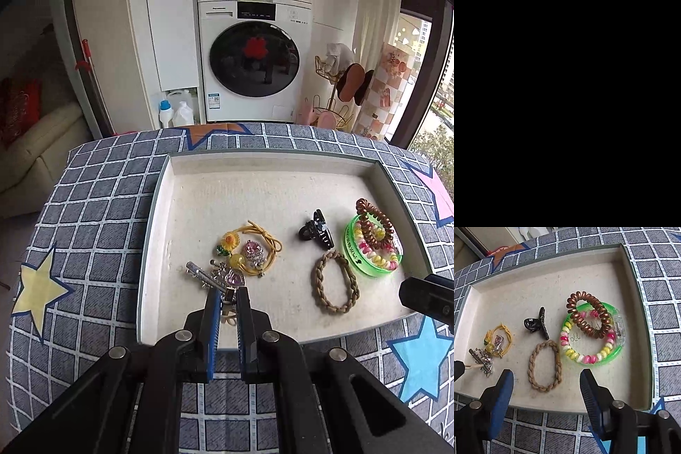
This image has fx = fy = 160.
**hey which is further back, pixel [579, 308] or the tray at [550, 276]
Reply in plain English.**
Depth comparison of pixel [579, 308] and the tray at [550, 276]: the farther is the tray at [550, 276].

**hey which is further back, pixel [576, 453] or pixel [599, 230]
Reply in plain English.**
Depth comparison of pixel [576, 453] and pixel [599, 230]: the farther is pixel [599, 230].

**hey which is further back, pixel [500, 442] or pixel [497, 235]
Reply in plain English.**
Depth comparison of pixel [500, 442] and pixel [497, 235]: the farther is pixel [497, 235].

**Depth reading at pixel [603, 256]? (in cm) Reply in plain English.**
Seen from the camera, pixel [603, 256] lies at a depth of 21.7 centimeters.

**What distance is pixel [545, 331] from the camera at? (in cm) Reply in plain English.**
The distance from the camera to pixel [545, 331] is 20.7 centimeters.

**I need the actual distance from pixel [497, 235] to the tray at [550, 276], not the on-screen one. (in cm) Reply in plain English.**
In the real scene, pixel [497, 235] and the tray at [550, 276] are separated by 99.2 centimeters, point to point.

